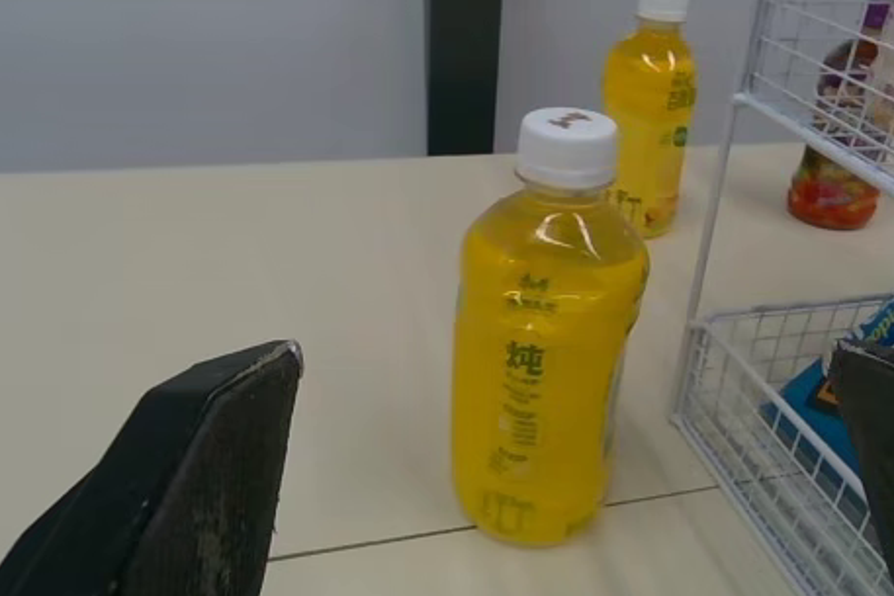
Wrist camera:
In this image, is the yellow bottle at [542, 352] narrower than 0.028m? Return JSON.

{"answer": false}

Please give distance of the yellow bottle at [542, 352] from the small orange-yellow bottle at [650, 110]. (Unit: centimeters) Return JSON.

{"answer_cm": 27.9}

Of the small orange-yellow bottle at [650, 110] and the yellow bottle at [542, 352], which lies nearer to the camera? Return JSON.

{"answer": "yellow bottle"}

